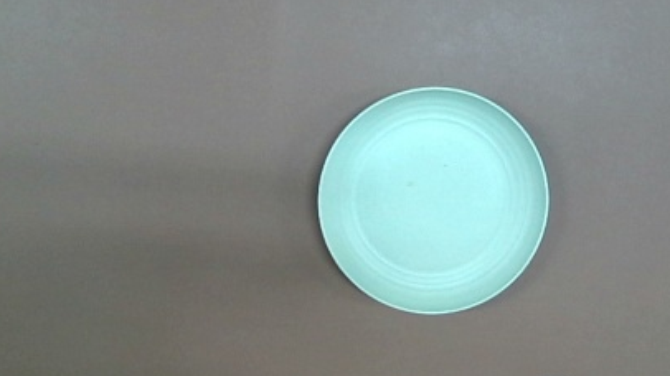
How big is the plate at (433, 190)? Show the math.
True size: about 22.2 cm
Edge pixels: (319, 201), (547, 201)
Size in pixels = 547 - 319 = 228 px
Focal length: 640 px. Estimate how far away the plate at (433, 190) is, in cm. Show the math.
Distance = focal length * true size / size in pixels = 640 * 22.2 / 228 = 62.3 cm
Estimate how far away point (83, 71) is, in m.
0.627
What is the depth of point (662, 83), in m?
0.630
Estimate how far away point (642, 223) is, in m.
0.645
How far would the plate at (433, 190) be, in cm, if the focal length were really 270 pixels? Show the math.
Distance = focal length * true size / size in pixels = 270 * 22.2 / 228 = 26.3 cm
